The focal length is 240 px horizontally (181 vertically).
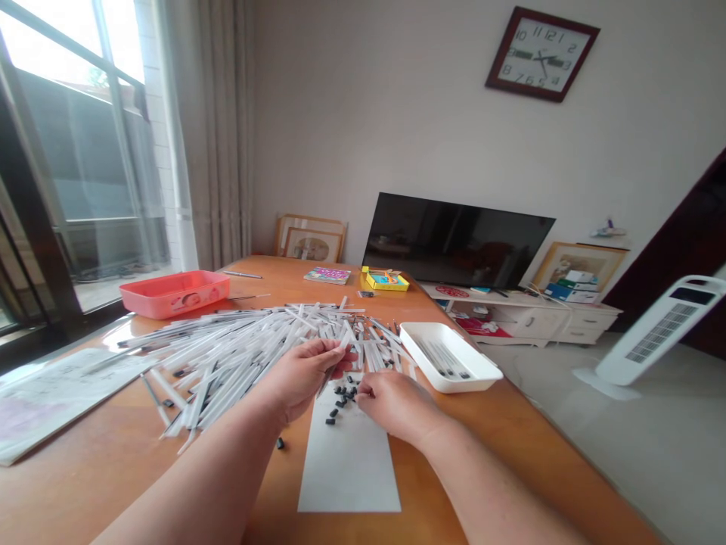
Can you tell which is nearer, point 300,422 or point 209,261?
point 300,422

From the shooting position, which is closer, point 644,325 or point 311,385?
point 311,385

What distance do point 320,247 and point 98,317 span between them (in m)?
1.273

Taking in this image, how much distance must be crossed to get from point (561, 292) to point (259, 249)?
8.545 ft

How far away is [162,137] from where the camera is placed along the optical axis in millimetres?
1254

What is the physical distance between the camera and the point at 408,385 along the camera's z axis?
0.309 meters

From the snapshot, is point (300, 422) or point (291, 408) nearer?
point (291, 408)

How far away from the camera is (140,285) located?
0.580 m

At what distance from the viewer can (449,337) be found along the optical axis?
548 millimetres

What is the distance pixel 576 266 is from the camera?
7.749ft

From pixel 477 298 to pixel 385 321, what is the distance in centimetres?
140.2

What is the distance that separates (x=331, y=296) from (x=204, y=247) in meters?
0.776

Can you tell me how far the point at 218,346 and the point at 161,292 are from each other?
14.05 inches

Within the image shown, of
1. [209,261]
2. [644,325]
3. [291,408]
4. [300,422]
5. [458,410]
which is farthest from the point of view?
[644,325]

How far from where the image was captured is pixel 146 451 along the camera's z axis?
0.256 m

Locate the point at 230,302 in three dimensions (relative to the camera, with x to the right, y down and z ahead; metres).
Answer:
(-0.369, 0.112, 0.660)

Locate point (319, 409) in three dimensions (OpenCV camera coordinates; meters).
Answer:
(-0.063, 0.263, 0.336)

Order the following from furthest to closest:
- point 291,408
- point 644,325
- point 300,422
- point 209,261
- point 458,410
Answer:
point 644,325 > point 209,261 > point 458,410 > point 300,422 > point 291,408

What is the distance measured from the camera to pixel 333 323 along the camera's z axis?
0.561m

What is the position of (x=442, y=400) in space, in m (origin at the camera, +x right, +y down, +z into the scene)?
(0.134, 0.287, 0.399)

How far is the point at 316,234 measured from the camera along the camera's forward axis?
1.831 metres

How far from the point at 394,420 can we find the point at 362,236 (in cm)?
148.5

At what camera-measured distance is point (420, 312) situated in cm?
76.9
